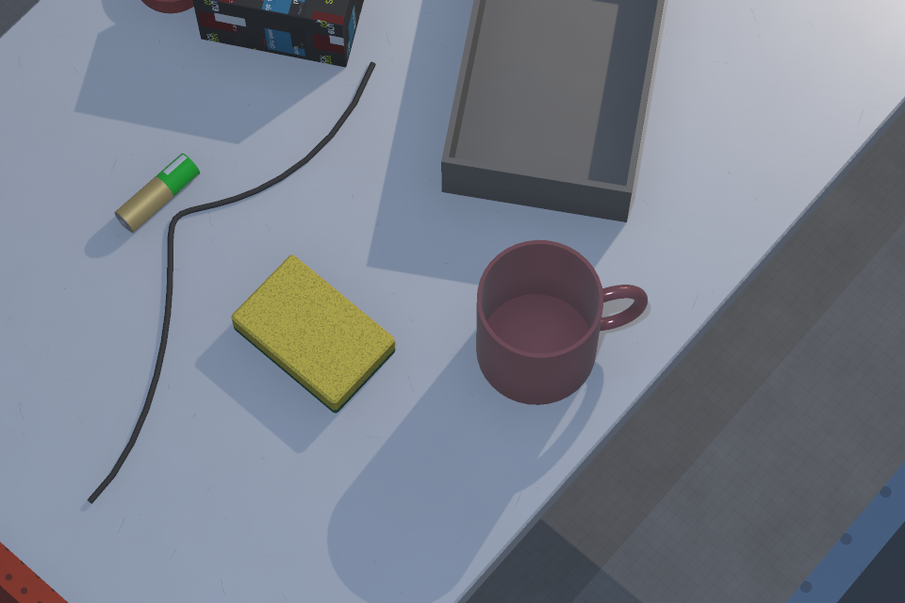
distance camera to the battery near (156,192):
183 cm
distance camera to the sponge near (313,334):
178 cm
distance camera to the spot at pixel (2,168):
186 cm
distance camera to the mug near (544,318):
181 cm
